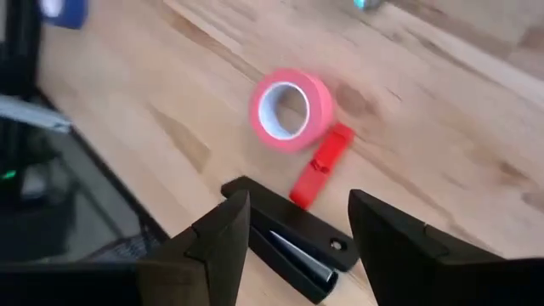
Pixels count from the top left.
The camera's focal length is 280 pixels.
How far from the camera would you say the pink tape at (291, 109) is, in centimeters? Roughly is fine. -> Around 23 cm.
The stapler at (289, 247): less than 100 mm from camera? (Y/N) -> N.
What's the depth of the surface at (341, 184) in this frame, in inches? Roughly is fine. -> Around 9 in.
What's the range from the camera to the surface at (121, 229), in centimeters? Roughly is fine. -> Around 39 cm.
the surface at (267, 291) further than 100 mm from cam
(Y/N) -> Y.
